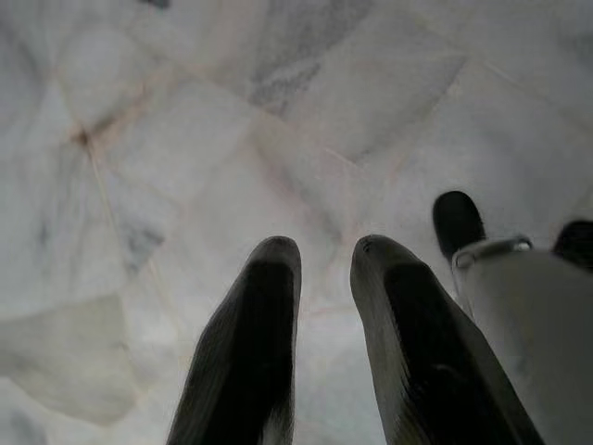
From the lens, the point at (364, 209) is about 0.66 m away.
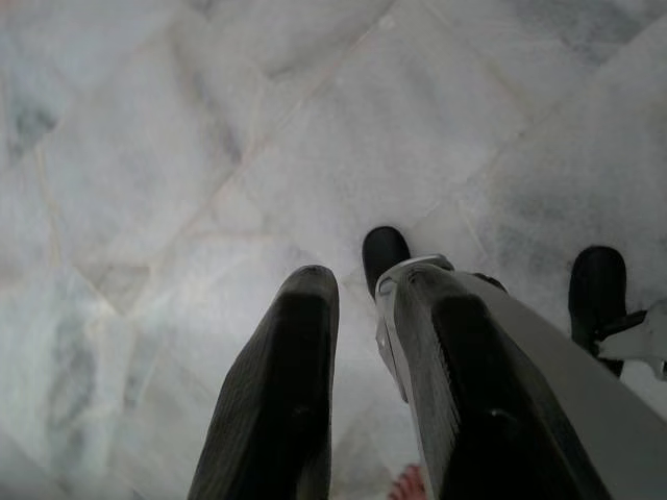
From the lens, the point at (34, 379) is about 0.77 m away.
